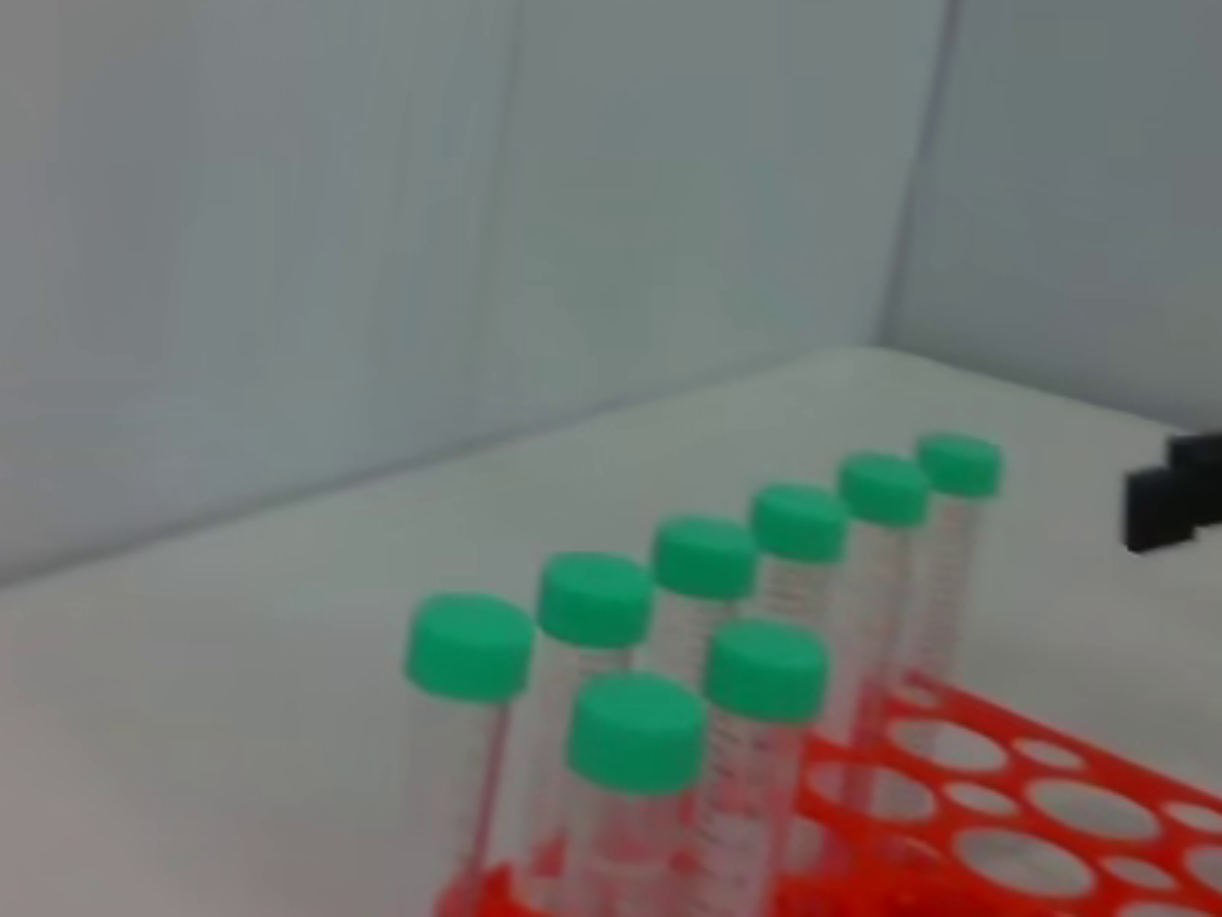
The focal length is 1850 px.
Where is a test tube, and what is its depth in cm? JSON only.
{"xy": [635, 726], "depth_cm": 27.2}
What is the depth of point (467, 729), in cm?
29.6
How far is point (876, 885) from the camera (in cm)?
36.6
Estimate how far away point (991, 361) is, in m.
0.988
